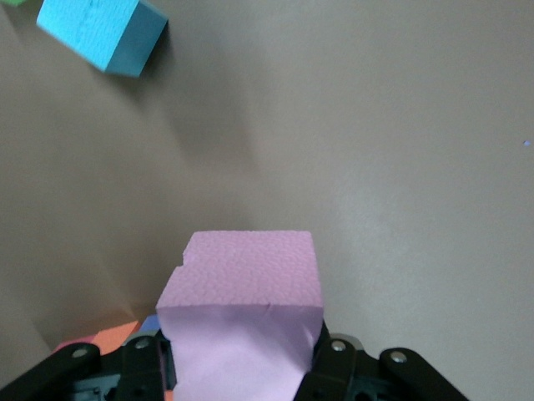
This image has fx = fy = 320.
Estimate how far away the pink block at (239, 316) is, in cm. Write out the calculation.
True span ~ 5.8 cm
Edge pixels: (158, 316), (322, 316)
Span in the image = 322 - 158 = 164 px
Distance from the camera = focal length * true span / span in the image = 320 * 5.8 / 164 = 11.3 cm
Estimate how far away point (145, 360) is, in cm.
10.4
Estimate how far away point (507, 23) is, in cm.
27.5
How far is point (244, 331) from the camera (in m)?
0.116
